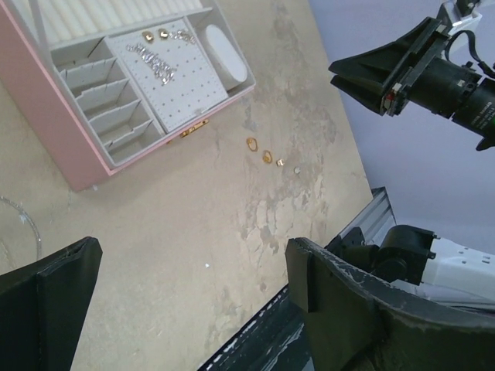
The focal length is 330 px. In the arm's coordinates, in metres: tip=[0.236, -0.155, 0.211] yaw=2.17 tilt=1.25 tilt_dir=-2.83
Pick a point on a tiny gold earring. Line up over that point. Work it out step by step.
Tiny gold earring: at (147, 34)
Going straight down, the gripper lands at: (56, 268)
Offset right in the image ≈ 0.025 m
Offset up in the image ≈ 0.212 m
Image right, in the arm's axes = (cos(yaw), sin(yaw)) = (cos(2.17), sin(2.17)) = (-0.564, 0.826)
Image up, in the arm's axes = (-sin(yaw), cos(yaw)) = (-0.826, -0.564)
Move = offset right · image right + offset up · image up = 0.025 · (-0.564, 0.826) + 0.212 · (-0.826, -0.564) = (-0.189, -0.099) m
New position = tip + move = (0.236, -0.155) + (-0.189, -0.099) = (0.047, -0.254) m
Distance to move = √((-0.189)² + (-0.099)²) = 0.213 m
Lined up already (within 0.02 m)? 0.213 ≥ 0.02, so no
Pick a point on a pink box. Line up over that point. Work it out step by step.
Pink box: at (1, 30)
Going straight down, the gripper lands at: (56, 268)
Offset right in the image ≈ -0.084 m
Offset up in the image ≈ 0.165 m
Image right, in the arm's axes = (cos(yaw), sin(yaw)) = (cos(2.17), sin(2.17)) = (-0.564, 0.826)
Image up, in the arm's axes = (-sin(yaw), cos(yaw)) = (-0.826, -0.564)
Move = offset right · image right + offset up · image up = -0.084 · (-0.564, 0.826) + 0.165 · (-0.826, -0.564) = (-0.089, -0.162) m
New position = tip + move = (0.236, -0.155) + (-0.089, -0.162) = (0.147, -0.317) m
Distance to move = √((-0.089)² + (-0.162)²) = 0.185 m
Lined up already (within 0.02 m)? 0.185 ≥ 0.02, so no
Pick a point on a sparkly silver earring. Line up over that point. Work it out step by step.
Sparkly silver earring: at (162, 69)
Going straight down, the gripper lands at: (56, 268)
Offset right in the image ≈ 0.045 m
Offset up in the image ≈ 0.183 m
Image right, in the arm's axes = (cos(yaw), sin(yaw)) = (cos(2.17), sin(2.17)) = (-0.564, 0.826)
Image up, in the arm's axes = (-sin(yaw), cos(yaw)) = (-0.826, -0.564)
Move = offset right · image right + offset up · image up = 0.045 · (-0.564, 0.826) + 0.183 · (-0.826, -0.564) = (-0.177, -0.066) m
New position = tip + move = (0.236, -0.155) + (-0.177, -0.066) = (0.059, -0.221) m
Distance to move = √((-0.177)² + (-0.066)²) = 0.189 m
Lined up already (within 0.02 m)? 0.189 ≥ 0.02, so no
